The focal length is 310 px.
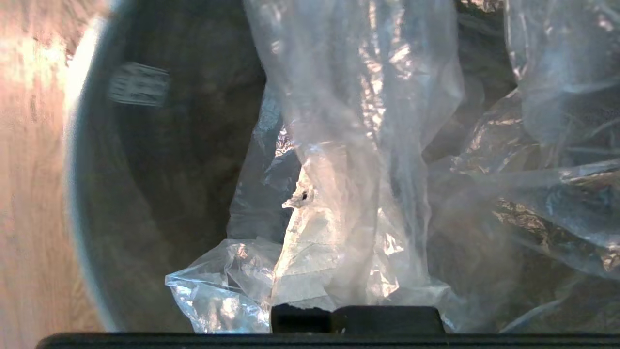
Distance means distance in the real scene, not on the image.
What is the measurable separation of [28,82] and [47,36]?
0.087m

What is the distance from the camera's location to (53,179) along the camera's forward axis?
537mm

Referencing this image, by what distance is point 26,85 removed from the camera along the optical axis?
1.676 ft

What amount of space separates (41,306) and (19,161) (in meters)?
0.290

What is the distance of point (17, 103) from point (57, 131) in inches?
3.46

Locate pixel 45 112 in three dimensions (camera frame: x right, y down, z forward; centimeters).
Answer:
(-43.6, -10.5, 51.2)

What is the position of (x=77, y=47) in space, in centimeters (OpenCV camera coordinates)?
(-35.5, -19.5, 47.2)

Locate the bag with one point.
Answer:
[348,145]

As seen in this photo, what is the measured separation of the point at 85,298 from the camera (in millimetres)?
575

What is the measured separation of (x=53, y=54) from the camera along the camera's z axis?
1.595 ft

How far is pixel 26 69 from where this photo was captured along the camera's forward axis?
50.4 cm

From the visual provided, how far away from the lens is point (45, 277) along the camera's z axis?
593 mm

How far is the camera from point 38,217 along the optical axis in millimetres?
565

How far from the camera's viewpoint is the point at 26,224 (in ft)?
1.891
